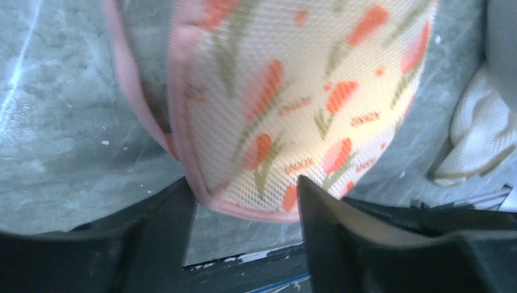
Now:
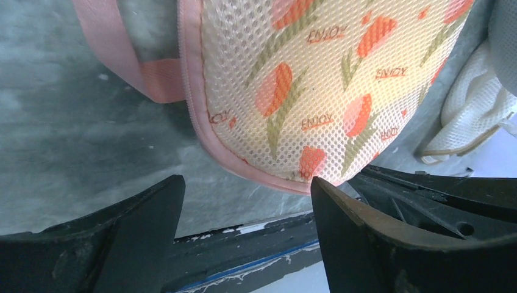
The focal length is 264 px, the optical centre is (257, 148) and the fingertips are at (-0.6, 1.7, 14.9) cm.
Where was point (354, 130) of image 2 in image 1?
[332, 168]
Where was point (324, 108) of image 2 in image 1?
[304, 155]
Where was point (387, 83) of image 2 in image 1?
[363, 126]
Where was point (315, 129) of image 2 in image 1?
[297, 172]
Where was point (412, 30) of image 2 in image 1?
[375, 85]
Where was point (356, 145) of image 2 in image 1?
[332, 180]
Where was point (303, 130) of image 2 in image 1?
[286, 174]
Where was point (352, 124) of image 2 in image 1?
[331, 163]
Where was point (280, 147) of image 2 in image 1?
[266, 190]
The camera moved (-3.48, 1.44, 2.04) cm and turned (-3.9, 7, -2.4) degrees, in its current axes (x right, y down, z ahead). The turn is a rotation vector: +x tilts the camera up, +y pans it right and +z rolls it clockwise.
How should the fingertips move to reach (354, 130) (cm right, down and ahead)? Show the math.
Match in image 1: (332, 168)
Lens distortion: small
With the camera's turn undone = (332, 168) rotated by (3.9, -7, 2.4) degrees = (297, 152)
Shift in x = 297 - 354 = -57 px
Pixels from centre = 297 - 257 = 40 px
Depth = (focal length * move right - pixels from centre * move ahead) / shift = (264 * (-3.48) - 40 * 2.04) / (-57) = (-918.72 - 81.6) / (-57) = -1000.32 / (-57) = 17.5 cm
Right of the camera = (x - centre x) * depth / focal length = (354 - 257) * 17.5 / 264 = 6.4 cm
Down from the camera = (y - centre y) * depth / focal length = (130 - 148) * 17.5 / 264 = -1.2 cm
From the fingertips = (right, down, depth) - fingertips = (6.4, -1.2, 17.5) - (-0.6, 1.7, 14.9) = (7.0, -2.9, 2.6) cm
If I closed now, would that point be between the fingertips? no
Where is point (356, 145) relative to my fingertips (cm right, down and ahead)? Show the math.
Match in image 1: (332, 180)
Lens distortion: small
With the camera's turn undone = (332, 180) rotated by (3.9, -7, 2.4) degrees = (297, 164)
Shift in x = 297 - 356 = -59 px
Pixels from centre = 297 - 257 = 40 px
Depth = (focal length * move right - pixels from centre * move ahead) / shift = (264 * (-3.48) - 40 * 2.04) / (-59) = (-918.72 - 81.6) / (-59) = -1000.32 / (-59) = 17.0 cm
Right of the camera = (x - centre x) * depth / focal length = (356 - 257) * 17.0 / 264 = 6.4 cm
Down from the camera = (y - centre y) * depth / focal length = (145 - 148) * 17.0 / 264 = -0.2 cm
From the fingertips = (right, down, depth) - fingertips = (6.4, -0.2, 17.0) - (-0.6, 1.7, 14.9) = (7.0, -1.9, 2.1) cm
If I closed now, would that point be between the fingertips? no
